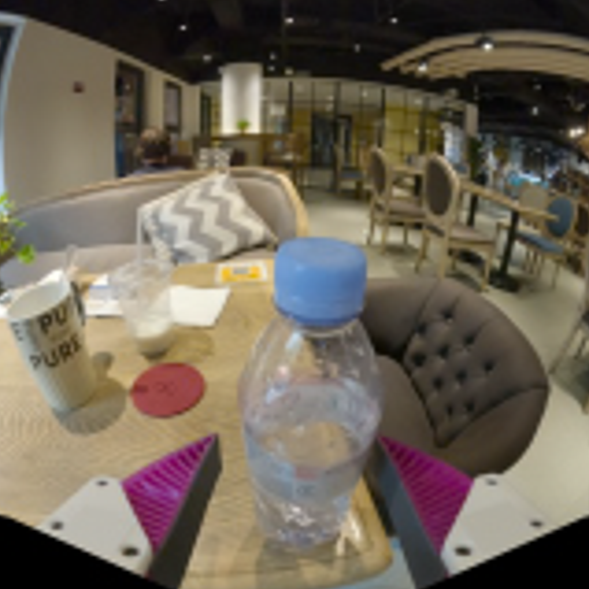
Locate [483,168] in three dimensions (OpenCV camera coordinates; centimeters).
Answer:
(380.3, -263.4, 538.8)

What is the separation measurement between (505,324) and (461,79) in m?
6.65

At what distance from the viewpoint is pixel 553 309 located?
2092mm

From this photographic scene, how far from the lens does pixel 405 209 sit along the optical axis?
277.3 centimetres

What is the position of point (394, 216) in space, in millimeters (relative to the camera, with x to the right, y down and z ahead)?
(892, -708, 2759)

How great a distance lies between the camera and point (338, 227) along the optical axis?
371.8 cm

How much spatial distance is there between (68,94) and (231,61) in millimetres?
3307

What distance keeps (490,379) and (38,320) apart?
2.236ft

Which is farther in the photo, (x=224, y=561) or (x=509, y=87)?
(x=509, y=87)

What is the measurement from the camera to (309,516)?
0.447ft

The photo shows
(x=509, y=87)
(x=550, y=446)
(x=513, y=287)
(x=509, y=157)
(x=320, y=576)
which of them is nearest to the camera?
(x=320, y=576)

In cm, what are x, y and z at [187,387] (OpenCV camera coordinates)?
(-12.4, 10.5, 34.7)

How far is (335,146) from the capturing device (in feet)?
19.79

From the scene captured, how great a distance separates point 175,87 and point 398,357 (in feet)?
20.28

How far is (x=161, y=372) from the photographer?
0.36 m

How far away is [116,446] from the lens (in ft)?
0.86

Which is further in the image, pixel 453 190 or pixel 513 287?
pixel 513 287

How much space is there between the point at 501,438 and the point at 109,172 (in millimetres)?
3876

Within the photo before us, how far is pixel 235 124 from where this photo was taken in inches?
181.49

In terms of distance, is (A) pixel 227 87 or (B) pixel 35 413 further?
(A) pixel 227 87

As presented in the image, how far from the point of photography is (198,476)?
0.344 feet

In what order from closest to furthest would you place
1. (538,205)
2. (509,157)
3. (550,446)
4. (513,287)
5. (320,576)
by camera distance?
1. (320,576)
2. (550,446)
3. (513,287)
4. (538,205)
5. (509,157)

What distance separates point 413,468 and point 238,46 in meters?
5.58
